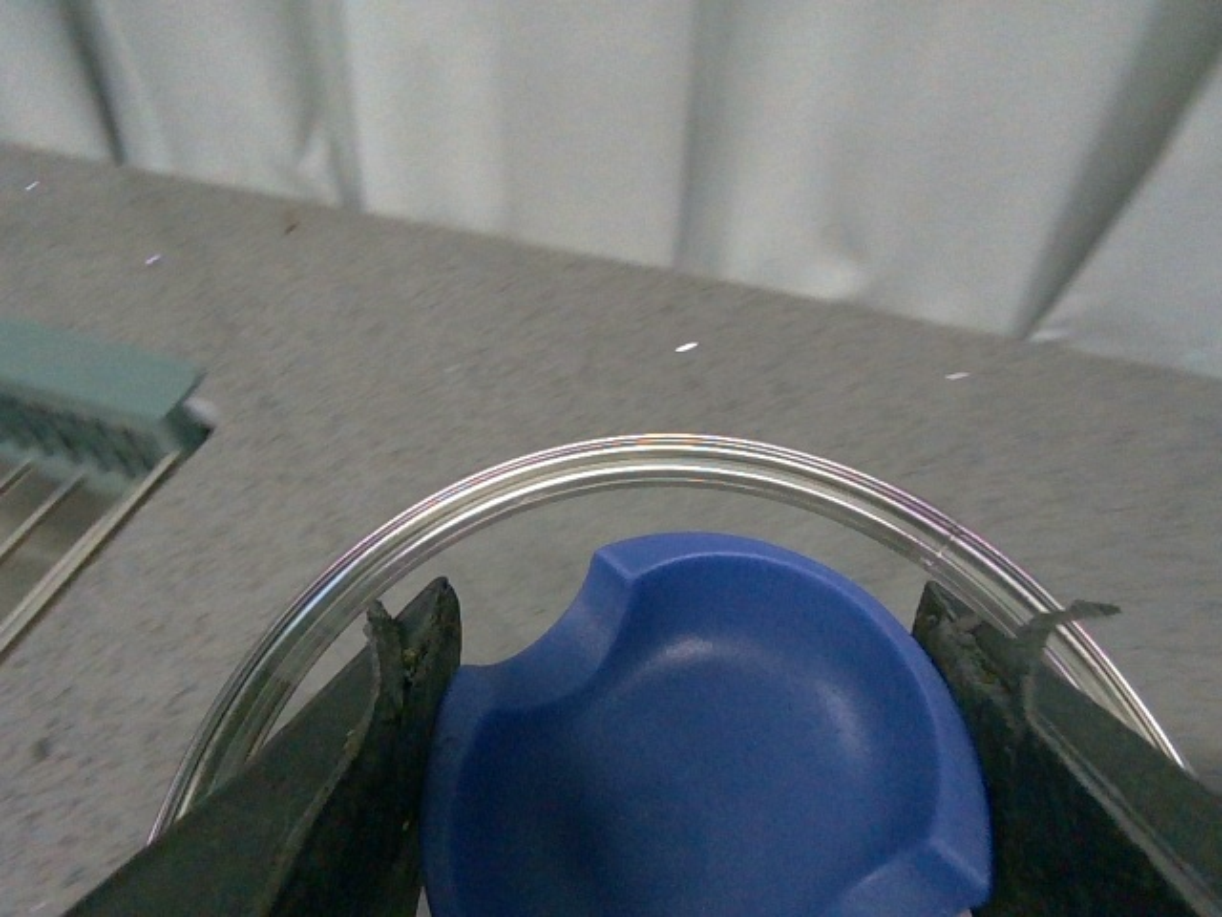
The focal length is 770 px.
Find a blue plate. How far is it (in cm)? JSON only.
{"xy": [728, 736], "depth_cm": 8.7}
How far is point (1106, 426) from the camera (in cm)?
35.9
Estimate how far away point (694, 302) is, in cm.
41.4
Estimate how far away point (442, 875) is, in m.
0.076
